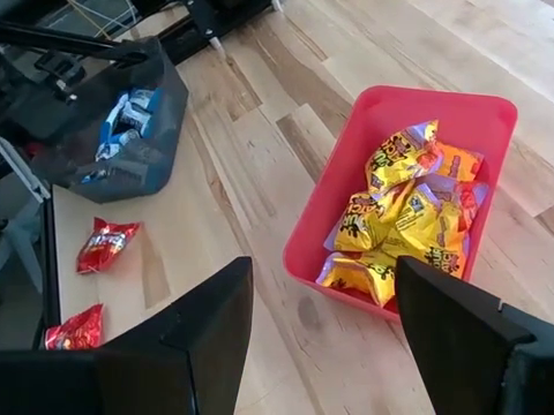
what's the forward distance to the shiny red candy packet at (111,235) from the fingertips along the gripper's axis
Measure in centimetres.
28.7 cm.
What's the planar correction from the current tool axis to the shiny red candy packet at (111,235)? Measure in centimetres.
Left by 21.9 cm, down by 12.2 cm.
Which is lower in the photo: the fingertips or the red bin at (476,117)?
The fingertips.
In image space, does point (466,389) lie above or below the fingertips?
Below.
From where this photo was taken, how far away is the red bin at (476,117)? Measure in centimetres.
30.2 cm.
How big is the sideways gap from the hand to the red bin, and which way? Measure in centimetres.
Right by 13.6 cm.
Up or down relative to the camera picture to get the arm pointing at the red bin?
Up.
